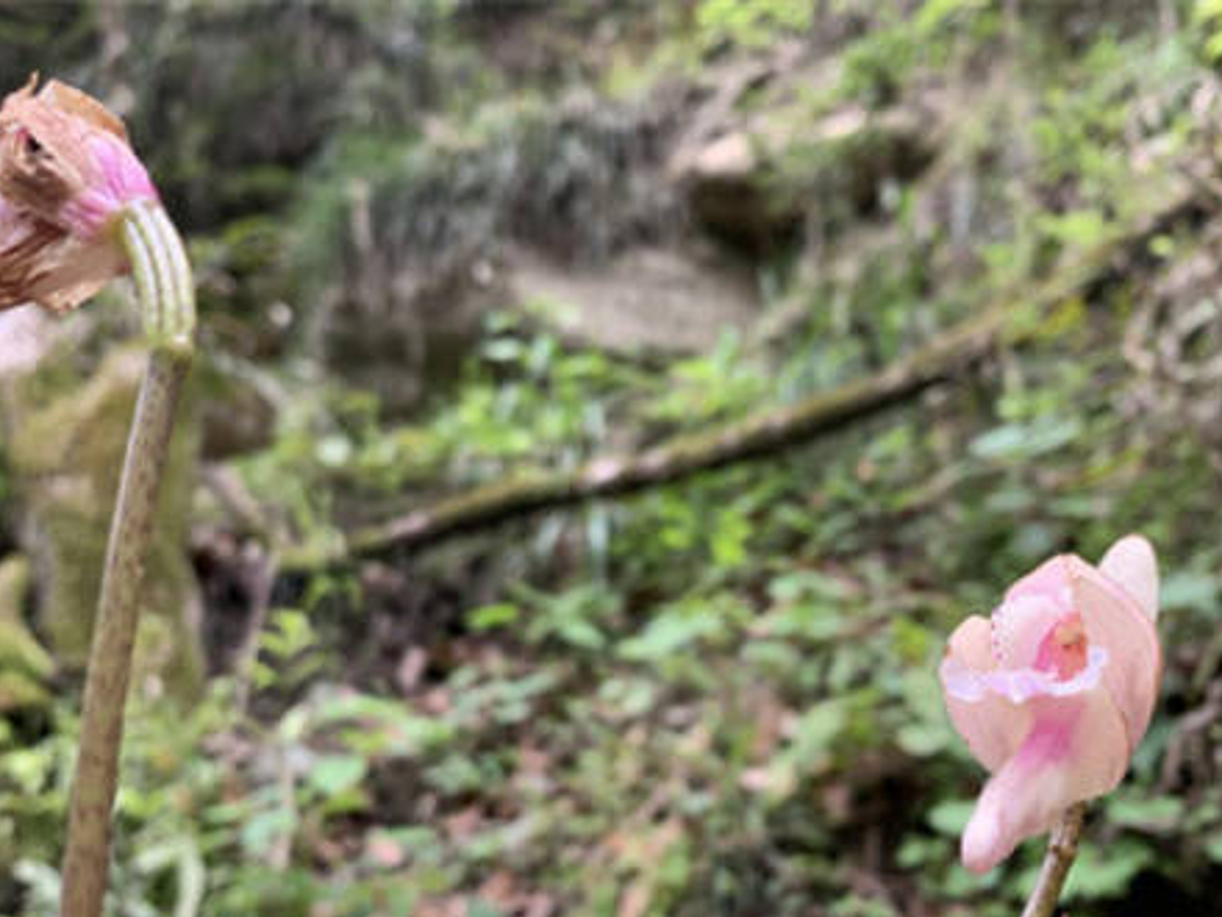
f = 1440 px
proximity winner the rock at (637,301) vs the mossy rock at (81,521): the mossy rock
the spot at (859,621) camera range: 1.27 meters
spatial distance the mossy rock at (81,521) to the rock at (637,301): 1.15 meters
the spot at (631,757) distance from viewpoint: 1.26 meters
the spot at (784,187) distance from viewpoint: 2.17 meters
